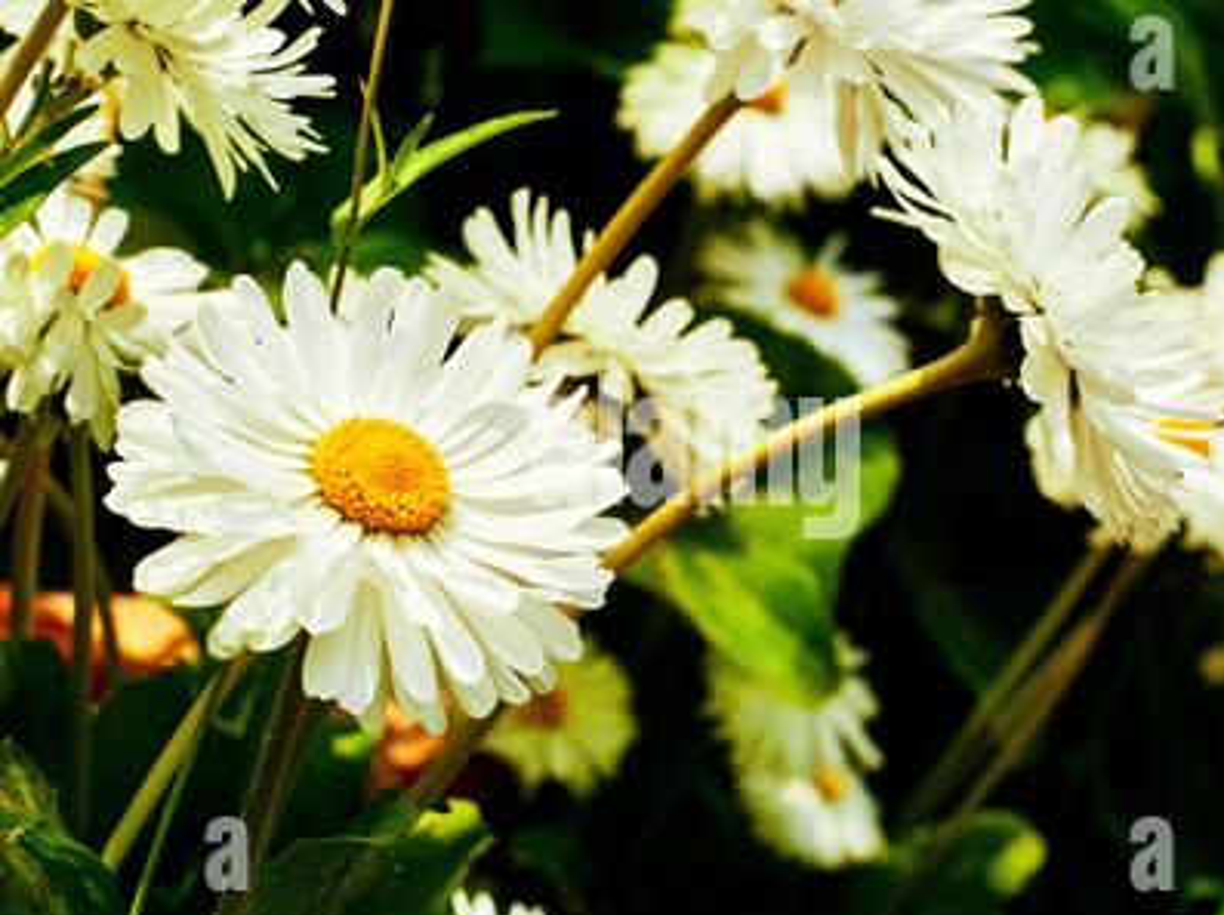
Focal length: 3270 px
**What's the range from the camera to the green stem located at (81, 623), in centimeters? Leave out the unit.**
44

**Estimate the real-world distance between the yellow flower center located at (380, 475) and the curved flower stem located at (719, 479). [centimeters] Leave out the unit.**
5

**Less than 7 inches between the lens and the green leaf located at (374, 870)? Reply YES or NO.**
NO

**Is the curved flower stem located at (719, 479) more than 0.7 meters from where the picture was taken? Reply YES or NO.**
NO

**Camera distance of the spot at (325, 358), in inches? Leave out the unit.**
15

